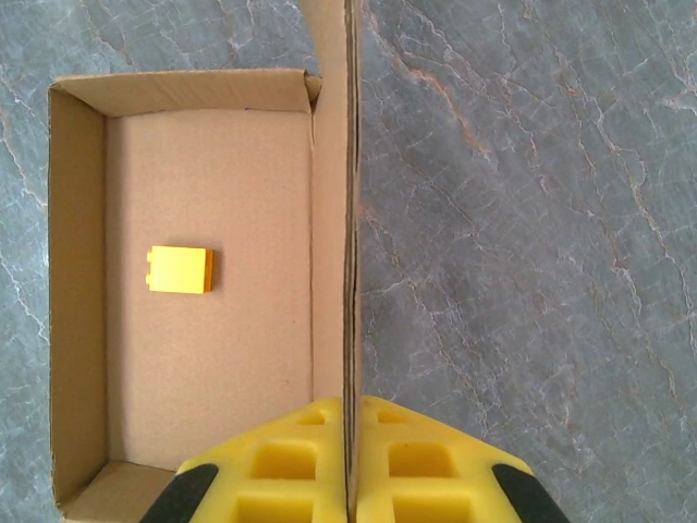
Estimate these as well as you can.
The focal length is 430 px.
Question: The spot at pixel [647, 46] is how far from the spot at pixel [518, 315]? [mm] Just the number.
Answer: 234

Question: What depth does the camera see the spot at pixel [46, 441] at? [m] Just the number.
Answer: 0.311

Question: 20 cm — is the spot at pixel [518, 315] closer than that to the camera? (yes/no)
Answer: No

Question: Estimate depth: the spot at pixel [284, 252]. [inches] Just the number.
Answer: 12.1

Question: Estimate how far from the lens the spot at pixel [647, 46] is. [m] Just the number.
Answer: 0.331

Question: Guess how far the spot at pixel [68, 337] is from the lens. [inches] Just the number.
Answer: 10.8

